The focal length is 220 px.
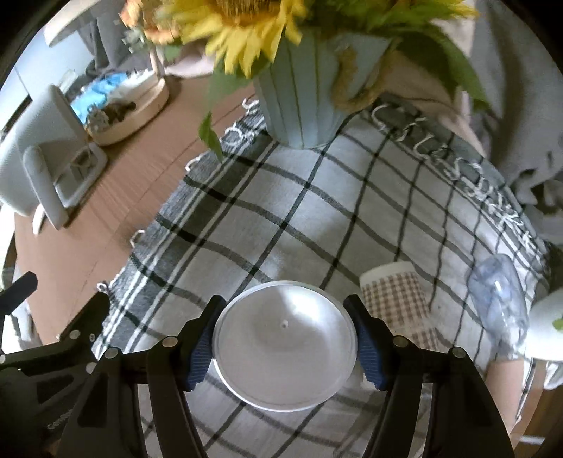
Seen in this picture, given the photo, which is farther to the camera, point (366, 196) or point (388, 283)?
point (366, 196)

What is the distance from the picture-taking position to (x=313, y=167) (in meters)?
0.232

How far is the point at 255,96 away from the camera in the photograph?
0.937ft

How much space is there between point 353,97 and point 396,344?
7.75 inches

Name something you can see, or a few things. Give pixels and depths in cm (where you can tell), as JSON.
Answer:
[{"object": "checked cloth", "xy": [282, 218], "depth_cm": 20.9}, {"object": "white cup", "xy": [285, 344], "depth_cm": 9.1}, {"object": "clear glass", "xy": [500, 292]}, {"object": "checked cup", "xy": [396, 299], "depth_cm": 13.7}]

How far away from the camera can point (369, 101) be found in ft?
0.542

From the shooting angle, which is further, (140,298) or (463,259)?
(463,259)

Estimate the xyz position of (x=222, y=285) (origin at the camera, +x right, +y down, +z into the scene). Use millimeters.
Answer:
(-55, 39, 185)

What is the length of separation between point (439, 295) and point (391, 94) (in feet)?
0.881

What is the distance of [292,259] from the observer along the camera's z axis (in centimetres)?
19.6

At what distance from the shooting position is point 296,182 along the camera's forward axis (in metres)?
0.224

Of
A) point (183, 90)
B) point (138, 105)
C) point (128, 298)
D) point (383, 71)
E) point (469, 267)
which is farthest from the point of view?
point (183, 90)

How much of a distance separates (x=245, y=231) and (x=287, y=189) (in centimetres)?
6.3

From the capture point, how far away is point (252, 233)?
0.665ft

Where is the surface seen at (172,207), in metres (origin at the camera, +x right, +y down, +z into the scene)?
(-0.121, -0.037, 0.210)

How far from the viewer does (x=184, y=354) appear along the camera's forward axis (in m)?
0.066

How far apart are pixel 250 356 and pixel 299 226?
0.460 ft

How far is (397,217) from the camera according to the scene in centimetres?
21.5
